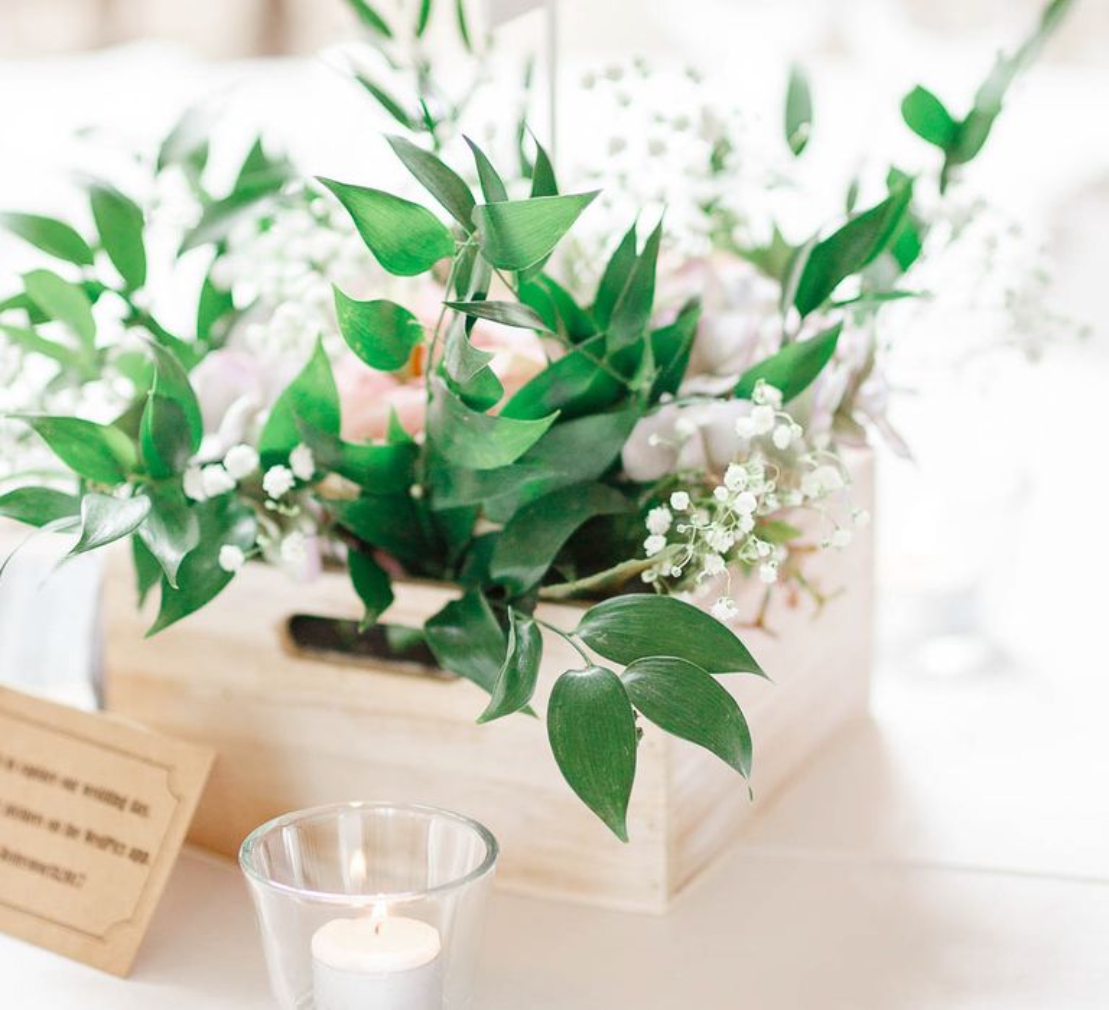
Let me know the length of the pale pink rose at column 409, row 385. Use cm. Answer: 7.4
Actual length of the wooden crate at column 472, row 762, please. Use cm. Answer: 27.5
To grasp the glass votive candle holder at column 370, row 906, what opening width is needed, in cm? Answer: 6.9
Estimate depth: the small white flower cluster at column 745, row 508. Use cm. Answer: 67.3
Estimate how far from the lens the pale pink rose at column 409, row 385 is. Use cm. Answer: 80.0
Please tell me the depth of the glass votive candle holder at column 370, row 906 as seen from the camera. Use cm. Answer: 64.5
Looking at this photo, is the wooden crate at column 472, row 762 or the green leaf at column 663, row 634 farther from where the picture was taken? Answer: wooden crate
